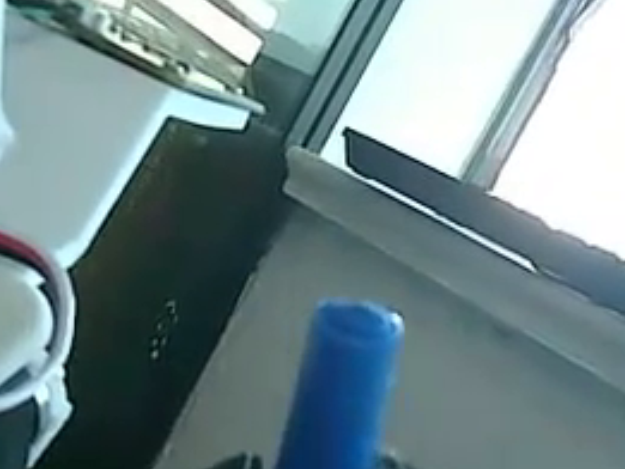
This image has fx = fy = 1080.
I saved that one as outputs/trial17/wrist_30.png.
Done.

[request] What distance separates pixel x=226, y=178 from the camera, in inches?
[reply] 29.0
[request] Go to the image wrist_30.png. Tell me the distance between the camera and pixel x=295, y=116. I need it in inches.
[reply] 29.3
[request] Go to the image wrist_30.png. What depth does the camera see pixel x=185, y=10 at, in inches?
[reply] 28.5
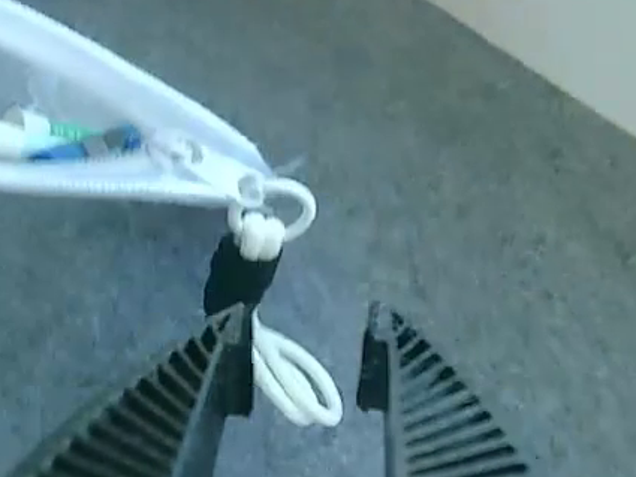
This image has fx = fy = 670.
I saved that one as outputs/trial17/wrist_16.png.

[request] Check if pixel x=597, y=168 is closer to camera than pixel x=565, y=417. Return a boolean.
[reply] False
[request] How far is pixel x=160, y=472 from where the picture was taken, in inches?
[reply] 3.5
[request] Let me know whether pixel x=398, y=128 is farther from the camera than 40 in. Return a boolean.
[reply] False
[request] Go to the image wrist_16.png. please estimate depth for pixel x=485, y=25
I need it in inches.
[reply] 19.8
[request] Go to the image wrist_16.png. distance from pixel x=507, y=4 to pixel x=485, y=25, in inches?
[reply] 1.0
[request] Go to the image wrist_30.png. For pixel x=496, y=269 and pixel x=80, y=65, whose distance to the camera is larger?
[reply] pixel x=496, y=269
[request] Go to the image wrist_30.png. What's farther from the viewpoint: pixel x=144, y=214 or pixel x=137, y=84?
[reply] pixel x=144, y=214
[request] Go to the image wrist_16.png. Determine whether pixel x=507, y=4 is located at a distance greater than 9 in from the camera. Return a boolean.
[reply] True
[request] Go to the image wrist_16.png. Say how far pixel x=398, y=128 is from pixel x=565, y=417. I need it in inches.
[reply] 7.6
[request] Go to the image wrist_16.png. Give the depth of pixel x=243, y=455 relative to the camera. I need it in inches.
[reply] 11.1
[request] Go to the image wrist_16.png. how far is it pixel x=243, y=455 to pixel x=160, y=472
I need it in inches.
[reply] 8.0
